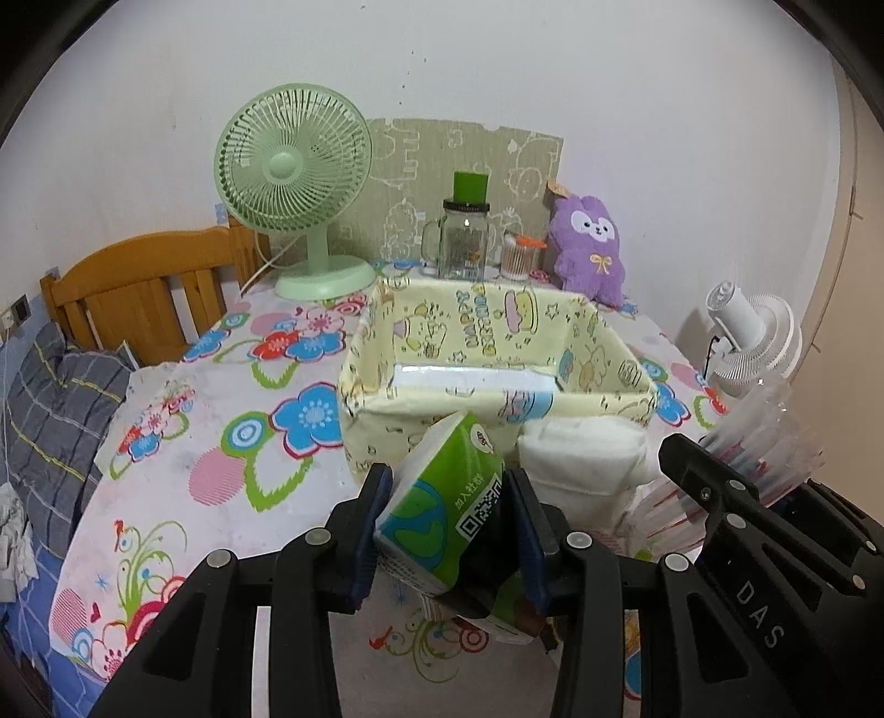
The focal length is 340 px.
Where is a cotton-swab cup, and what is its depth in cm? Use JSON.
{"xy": [517, 257], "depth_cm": 55.8}
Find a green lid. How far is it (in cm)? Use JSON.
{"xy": [471, 189], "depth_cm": 44.2}
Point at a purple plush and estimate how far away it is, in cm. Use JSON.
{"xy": [592, 249], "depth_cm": 50.7}
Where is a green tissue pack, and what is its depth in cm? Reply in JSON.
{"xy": [448, 514], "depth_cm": 9.2}
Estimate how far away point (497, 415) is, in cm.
18.0
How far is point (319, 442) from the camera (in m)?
0.267
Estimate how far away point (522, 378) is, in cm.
33.2
